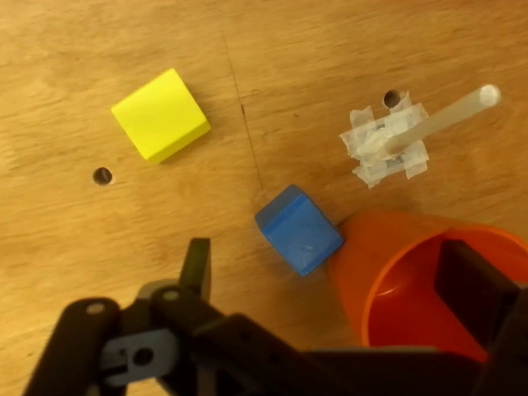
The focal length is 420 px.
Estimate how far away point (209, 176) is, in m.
0.227
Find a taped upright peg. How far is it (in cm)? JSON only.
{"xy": [437, 123], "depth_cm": 16.7}
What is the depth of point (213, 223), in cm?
23.2
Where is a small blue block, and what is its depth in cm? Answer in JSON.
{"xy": [302, 230], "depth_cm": 20.5}
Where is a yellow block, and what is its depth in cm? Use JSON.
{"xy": [160, 117], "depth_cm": 19.0}
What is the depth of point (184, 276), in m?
0.128
